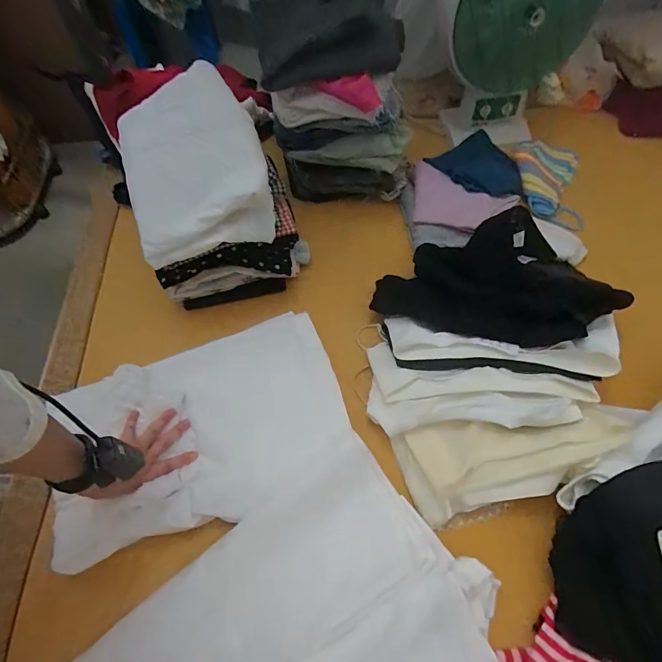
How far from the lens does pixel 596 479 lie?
485mm

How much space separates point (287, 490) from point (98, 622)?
0.907ft

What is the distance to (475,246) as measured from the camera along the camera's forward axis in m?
0.684

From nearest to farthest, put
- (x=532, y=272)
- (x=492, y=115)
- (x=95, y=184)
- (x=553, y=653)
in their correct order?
(x=553, y=653) < (x=532, y=272) < (x=492, y=115) < (x=95, y=184)

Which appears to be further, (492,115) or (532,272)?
(492,115)

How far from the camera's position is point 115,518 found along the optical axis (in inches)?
20.22

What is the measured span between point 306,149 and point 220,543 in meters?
0.666

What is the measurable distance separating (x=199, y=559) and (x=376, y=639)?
24.2 cm

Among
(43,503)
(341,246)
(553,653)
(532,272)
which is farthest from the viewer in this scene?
(341,246)

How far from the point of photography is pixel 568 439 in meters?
0.505

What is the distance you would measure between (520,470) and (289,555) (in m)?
0.322

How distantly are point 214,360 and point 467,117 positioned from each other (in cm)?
82.9

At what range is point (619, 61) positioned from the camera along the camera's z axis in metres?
0.881

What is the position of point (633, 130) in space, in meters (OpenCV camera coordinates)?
(0.752, -0.500, 0.962)

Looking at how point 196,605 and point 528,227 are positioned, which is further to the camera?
point 528,227

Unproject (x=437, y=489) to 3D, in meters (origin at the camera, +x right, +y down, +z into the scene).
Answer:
(0.141, 0.209, 0.512)

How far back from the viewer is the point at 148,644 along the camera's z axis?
474 millimetres

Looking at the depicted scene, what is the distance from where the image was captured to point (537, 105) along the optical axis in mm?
865

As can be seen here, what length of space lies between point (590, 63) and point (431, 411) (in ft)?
3.023

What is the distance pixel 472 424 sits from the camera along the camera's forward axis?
0.542 metres

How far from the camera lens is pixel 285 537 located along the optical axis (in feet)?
1.689

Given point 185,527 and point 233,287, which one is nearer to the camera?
point 185,527

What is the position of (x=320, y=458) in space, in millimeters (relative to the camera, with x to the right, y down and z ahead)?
(-15, 182, 551)
